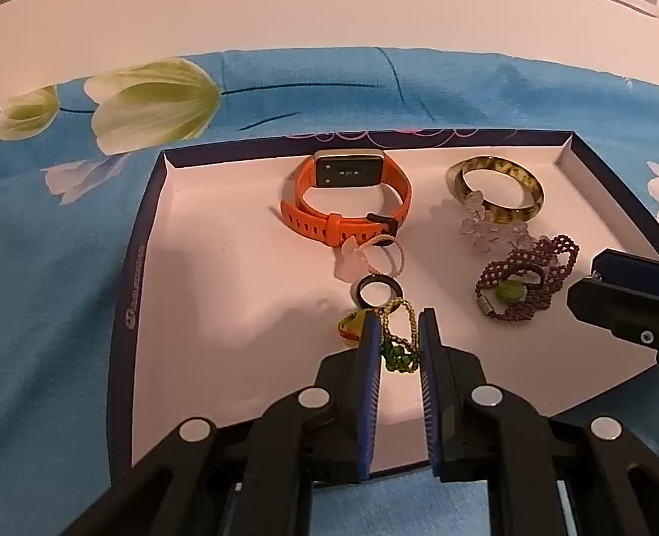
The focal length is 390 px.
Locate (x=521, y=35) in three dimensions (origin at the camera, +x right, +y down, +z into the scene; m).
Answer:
(0.180, -0.224, 0.292)

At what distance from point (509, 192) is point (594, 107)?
0.232 m

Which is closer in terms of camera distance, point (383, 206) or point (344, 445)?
point (344, 445)

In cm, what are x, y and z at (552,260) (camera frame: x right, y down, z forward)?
(12.0, -0.2, 18.7)

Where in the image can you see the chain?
(398,334)

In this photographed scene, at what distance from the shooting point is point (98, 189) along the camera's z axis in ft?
0.757

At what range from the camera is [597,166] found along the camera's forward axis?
22.5 centimetres

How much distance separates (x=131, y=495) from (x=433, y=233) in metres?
0.193

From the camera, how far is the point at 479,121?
0.328 metres

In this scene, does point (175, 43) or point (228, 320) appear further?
point (175, 43)

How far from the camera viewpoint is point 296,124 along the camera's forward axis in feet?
1.008

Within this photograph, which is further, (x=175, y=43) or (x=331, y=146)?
(x=175, y=43)

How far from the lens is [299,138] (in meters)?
0.224

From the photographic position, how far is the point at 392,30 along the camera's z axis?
28.4cm

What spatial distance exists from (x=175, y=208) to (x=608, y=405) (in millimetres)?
256

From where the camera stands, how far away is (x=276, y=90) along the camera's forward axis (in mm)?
290

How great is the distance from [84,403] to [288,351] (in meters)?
0.101

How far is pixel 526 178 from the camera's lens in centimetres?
24.0
